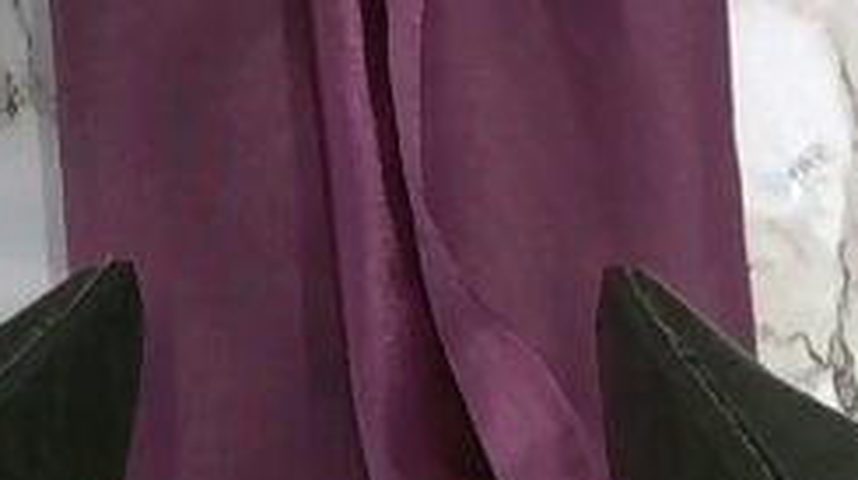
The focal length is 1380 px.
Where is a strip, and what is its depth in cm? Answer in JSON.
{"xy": [443, 152], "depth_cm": 19.3}
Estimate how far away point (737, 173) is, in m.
0.21
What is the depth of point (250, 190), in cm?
19.0
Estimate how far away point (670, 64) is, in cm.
20.0
